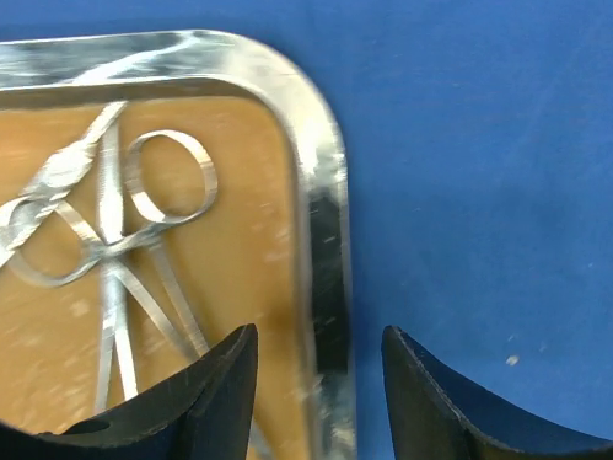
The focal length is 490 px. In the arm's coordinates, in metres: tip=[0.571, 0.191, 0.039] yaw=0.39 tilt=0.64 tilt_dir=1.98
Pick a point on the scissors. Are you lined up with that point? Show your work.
Scissors: pixel (16, 220)
Going straight down, the gripper lands at: (318, 330)
Gap right in the image: about -0.096 m
Gap up in the image: about 0.035 m
Image right, in the arm's axes = (cos(yaw), sin(yaw)) = (cos(0.39), sin(0.39)) = (0.925, 0.380)
Image up, in the arm's axes = (-sin(yaw), cos(yaw)) = (-0.380, 0.925)
Move = gap right * image right + gap up * image up = -0.096 * (0.925, 0.380) + 0.035 * (-0.380, 0.925) = (-0.102, -0.004) m
Target = tip + move = (0.571, 0.191) + (-0.102, -0.004) = (0.469, 0.187) m
Distance to move = sqrt((-0.102)^2 + (-0.004)^2) = 0.102 m
Lined up (within 0.02 m)? 0.102 >= 0.02, so no
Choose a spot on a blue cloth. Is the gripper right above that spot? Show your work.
Blue cloth: pixel (522, 113)
Going straight down, the gripper lands at: (318, 330)
Gap right in the image: about 0.060 m
Gap up in the image: about 0.066 m
Image right, in the arm's axes = (cos(yaw), sin(yaw)) = (cos(0.39), sin(0.39)) = (0.925, 0.380)
Image up, in the arm's axes = (-sin(yaw), cos(yaw)) = (-0.380, 0.925)
Move = gap right * image right + gap up * image up = 0.060 * (0.925, 0.380) + 0.066 * (-0.380, 0.925) = (0.030, 0.084) m
Target = tip + move = (0.571, 0.191) + (0.030, 0.084) = (0.601, 0.275) m
Distance to move = sqrt(0.030^2 + 0.084^2) = 0.089 m
Lined up (within 0.02 m)? 0.089 >= 0.02, so no
